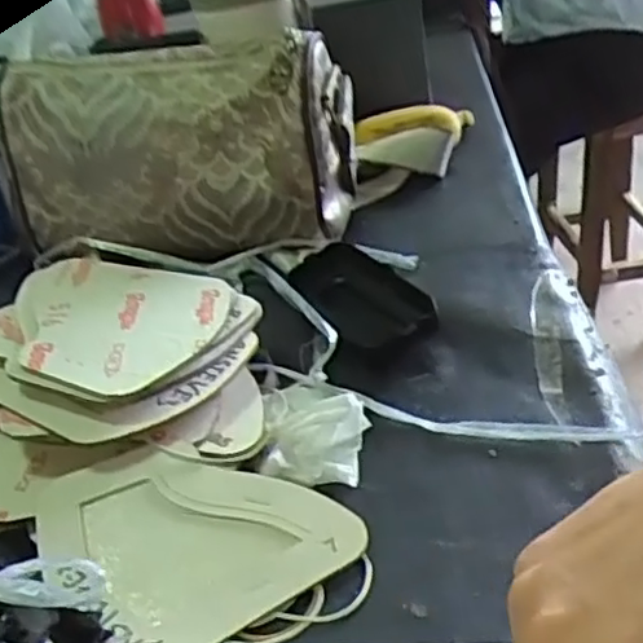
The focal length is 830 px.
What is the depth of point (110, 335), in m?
0.456
